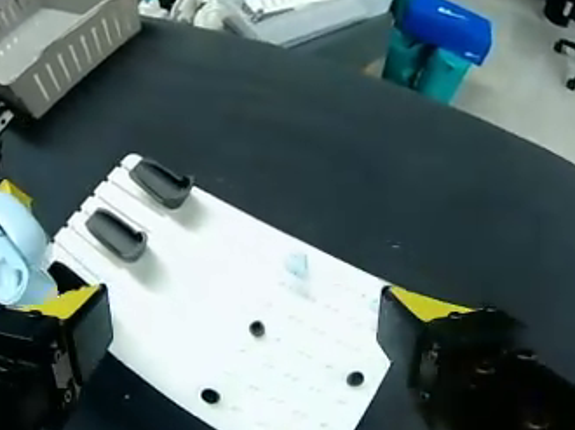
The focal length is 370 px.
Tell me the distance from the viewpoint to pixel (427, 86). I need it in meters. Approx. 1.229 m
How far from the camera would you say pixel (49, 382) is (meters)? Approx. 0.062 m
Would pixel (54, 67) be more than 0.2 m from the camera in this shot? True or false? True
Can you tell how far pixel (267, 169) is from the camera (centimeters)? Approx. 34.2 cm
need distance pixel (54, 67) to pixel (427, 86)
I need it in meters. Approx. 1.225 m
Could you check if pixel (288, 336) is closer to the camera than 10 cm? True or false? False
